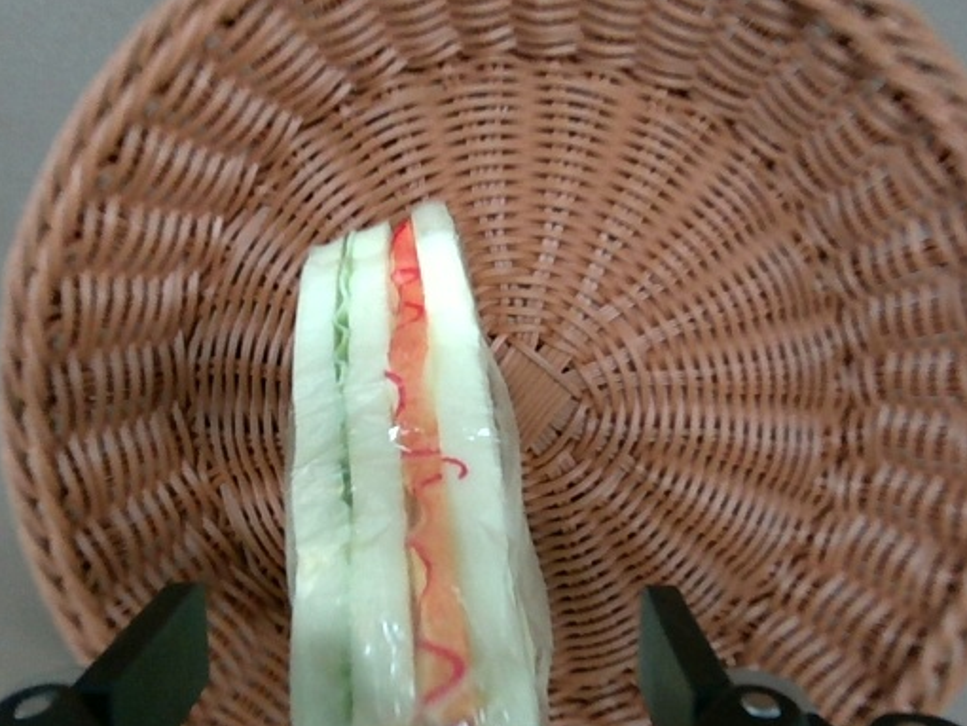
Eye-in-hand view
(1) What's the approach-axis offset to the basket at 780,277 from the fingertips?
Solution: 8.3 centimetres
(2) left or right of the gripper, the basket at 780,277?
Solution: Right
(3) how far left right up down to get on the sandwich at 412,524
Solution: Left by 0.3 centimetres; up by 2.0 centimetres
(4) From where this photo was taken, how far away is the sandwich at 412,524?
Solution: 15.4 centimetres
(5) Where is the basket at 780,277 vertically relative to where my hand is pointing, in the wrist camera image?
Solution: Up by 6.7 centimetres
